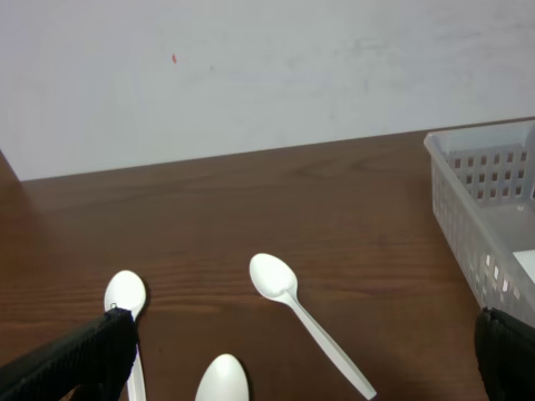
Relative to the gripper, how far over to the left or right is the white plastic spoon at x=230, y=379?
left: 5.0 centimeters
Up or down relative to the camera picture to get the arm pointing at the white plastic spoon at x=230, y=379?
down
